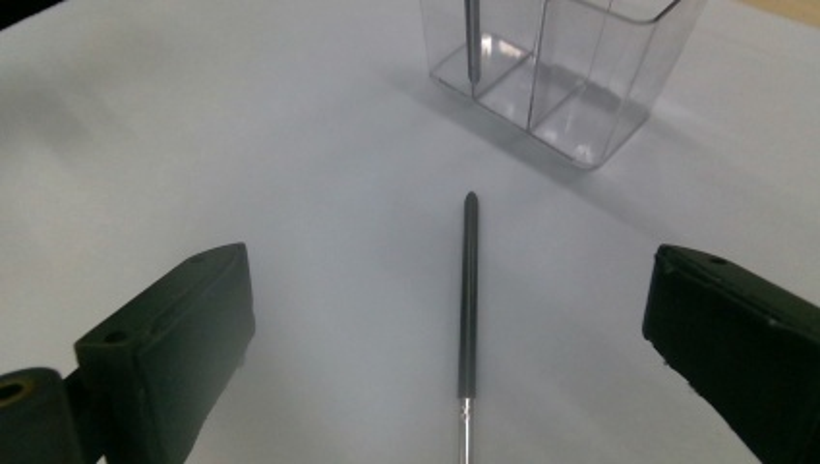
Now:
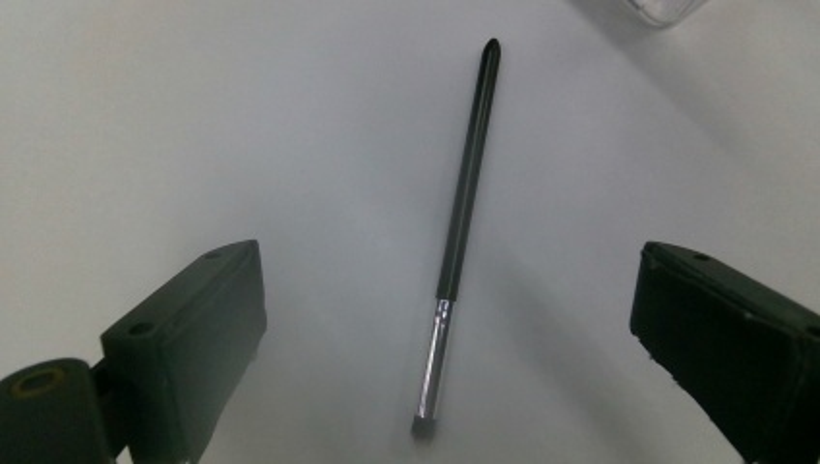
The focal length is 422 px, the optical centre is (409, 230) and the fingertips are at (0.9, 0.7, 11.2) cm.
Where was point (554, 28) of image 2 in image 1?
[513, 178]
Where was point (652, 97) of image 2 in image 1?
[599, 216]
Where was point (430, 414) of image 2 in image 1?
out of view
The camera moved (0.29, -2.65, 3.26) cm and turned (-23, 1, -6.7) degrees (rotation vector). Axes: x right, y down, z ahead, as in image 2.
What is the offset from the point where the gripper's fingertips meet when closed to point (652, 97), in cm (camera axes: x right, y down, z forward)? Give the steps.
Match in image 1: (599, 216)
Lens distortion: small
Corrected for the turn = (599, 216) rotated by (23, -1, 6.7) degrees = (617, 61)
Shift in y = 61 - 97 = -36 px
Pixels from centre = 61 - 230 = -169 px
Depth = (focal length · move down - pixels from centre · move ahead) / shift = (422 · (-2.65) - (-169) · 3.26) / (-36) = (-1118.3 - (-550.94)) / (-36) = -567.36 / (-36) = 15.8 cm
Right of the camera = (x - centre x) · depth / focal length = (652 - 409) · 15.8 / 422 = 9.1 cm
Down from the camera = (y - centre y) · depth / focal length = (97 - 230) · 15.8 / 422 = -5.0 cm
From the fingertips = (right, down, depth) - fingertips = (9.1, -5.0, 15.8) - (0.9, 0.7, 11.2) = (8.2, -5.7, 4.6) cm
Between the fingers? no
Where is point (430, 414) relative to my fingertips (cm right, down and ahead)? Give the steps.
Match in image 1: out of view, so can't triangulate
Estimated depth ≈ 14.5 cm
Right of the camera = (x - centre x) · depth / focal length = (430 - 409) · 14.5 / 422 = 0.7 cm
Down from the camera = (y - centre y) · depth / focal length = (414 - 230) · 14.5 / 422 = 6.3 cm
From the fingertips = (right, down, depth) - fingertips = (0.7, 6.3, 14.5) - (0.9, 0.7, 11.2) = (-0.2, 5.6, 3.3) cm
Between the fingers? no
